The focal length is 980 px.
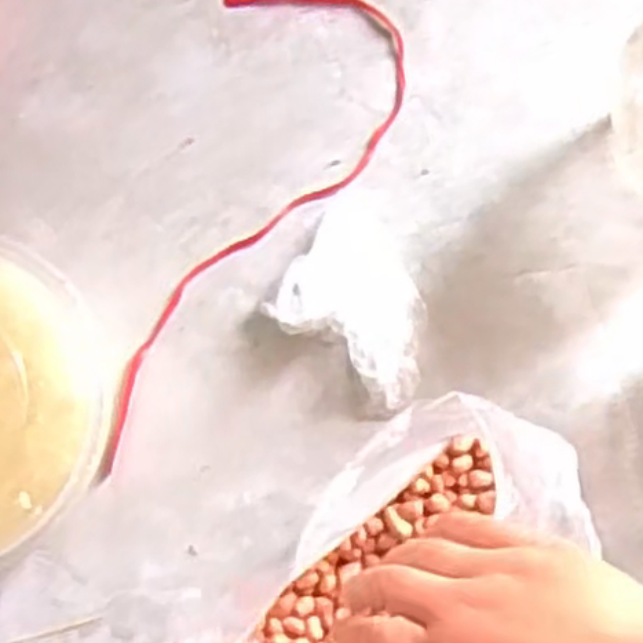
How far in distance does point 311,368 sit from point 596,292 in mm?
181

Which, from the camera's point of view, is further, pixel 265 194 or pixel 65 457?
pixel 265 194

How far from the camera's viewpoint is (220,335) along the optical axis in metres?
0.607

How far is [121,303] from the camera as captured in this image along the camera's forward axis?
612 mm

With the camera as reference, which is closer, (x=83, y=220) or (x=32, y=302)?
(x=32, y=302)

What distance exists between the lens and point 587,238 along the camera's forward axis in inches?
23.71

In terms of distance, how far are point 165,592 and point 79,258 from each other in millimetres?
214

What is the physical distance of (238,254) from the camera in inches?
24.22

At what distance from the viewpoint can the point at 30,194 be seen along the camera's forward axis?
632mm

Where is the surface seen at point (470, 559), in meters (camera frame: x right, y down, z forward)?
(0.059, 0.095, 0.385)

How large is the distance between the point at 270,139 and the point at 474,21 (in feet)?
0.494

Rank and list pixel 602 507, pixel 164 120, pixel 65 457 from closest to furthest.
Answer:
pixel 65 457
pixel 602 507
pixel 164 120

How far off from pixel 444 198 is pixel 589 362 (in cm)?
13.6

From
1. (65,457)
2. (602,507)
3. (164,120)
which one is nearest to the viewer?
(65,457)

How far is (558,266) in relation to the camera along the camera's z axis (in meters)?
0.603

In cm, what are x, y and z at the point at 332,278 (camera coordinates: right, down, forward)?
(0.7, -2.6, 59.4)

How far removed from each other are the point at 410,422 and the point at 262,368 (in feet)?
0.611

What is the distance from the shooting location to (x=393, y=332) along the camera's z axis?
590 millimetres

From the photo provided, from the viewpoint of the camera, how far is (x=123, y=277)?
24.29 inches

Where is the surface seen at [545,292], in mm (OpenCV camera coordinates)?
(138, -18, 598)

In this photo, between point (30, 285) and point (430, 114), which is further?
point (430, 114)

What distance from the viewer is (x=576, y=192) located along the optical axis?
0.606m
